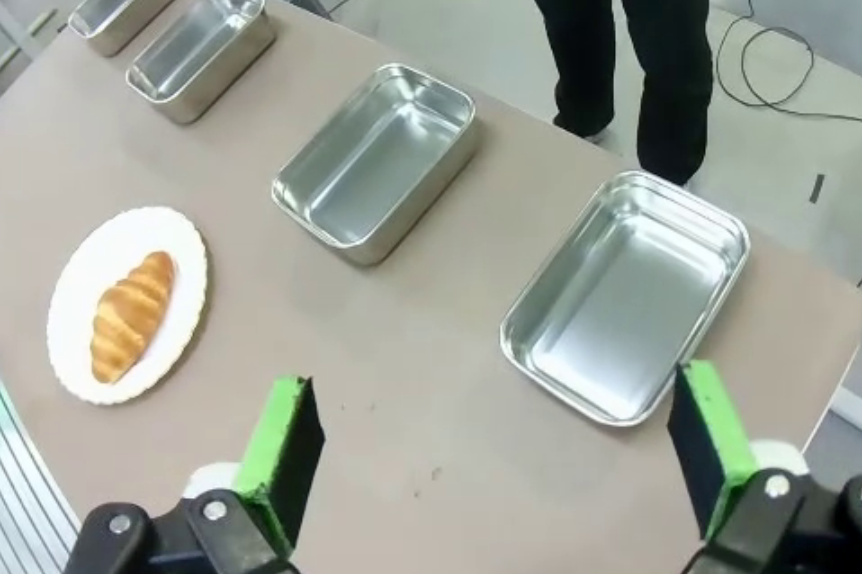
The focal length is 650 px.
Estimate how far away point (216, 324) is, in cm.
58.6
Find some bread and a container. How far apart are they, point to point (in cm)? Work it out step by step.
Bread: pixel (130, 310), depth: about 56.6 cm
Container: pixel (623, 301), depth: about 51.0 cm
Gap in the image plane: about 45.2 cm
Depth gap = 56.6 - 51.0 = 5.6 cm
Distance = sqrt(gap in the image plane^2 + depth gap^2) = sqrt(45.2^2 + 5.6^2) = 45.5 cm
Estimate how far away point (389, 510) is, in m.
0.46
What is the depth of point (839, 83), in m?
1.56
